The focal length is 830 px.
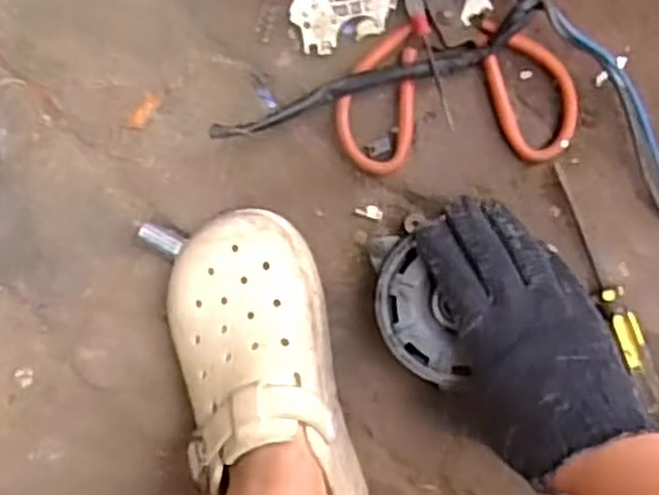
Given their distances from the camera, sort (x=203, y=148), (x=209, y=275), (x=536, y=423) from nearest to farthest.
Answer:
(x=536, y=423) → (x=209, y=275) → (x=203, y=148)

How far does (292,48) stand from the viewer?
22.97 inches

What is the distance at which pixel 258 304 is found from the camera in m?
0.526

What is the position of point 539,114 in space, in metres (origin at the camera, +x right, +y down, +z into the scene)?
(0.142, -0.090, 0.561)

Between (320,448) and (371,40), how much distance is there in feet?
0.907

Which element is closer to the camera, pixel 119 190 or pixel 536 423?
pixel 536 423

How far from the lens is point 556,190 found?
55.7 centimetres

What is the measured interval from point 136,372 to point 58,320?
7.0cm

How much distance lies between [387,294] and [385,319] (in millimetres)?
16

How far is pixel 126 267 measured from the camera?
1.959 feet

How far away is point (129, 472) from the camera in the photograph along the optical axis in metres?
0.599

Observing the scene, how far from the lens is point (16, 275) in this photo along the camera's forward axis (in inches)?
24.26

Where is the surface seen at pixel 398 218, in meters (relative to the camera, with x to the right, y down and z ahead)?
(0.048, -0.020, 0.574)

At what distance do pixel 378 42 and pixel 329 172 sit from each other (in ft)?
0.315

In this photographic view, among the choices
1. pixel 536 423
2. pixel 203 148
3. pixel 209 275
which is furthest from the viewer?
pixel 203 148

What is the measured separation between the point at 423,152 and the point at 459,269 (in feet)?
0.392

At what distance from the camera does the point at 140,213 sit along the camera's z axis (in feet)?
1.959

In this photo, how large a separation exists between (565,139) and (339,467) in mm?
260

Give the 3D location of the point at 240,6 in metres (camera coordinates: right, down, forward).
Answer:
(-0.064, -0.173, 0.589)

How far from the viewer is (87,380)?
1.968 feet

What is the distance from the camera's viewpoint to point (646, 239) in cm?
54.8

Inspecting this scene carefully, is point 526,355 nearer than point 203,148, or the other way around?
point 526,355

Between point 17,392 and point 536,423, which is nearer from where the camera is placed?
point 536,423
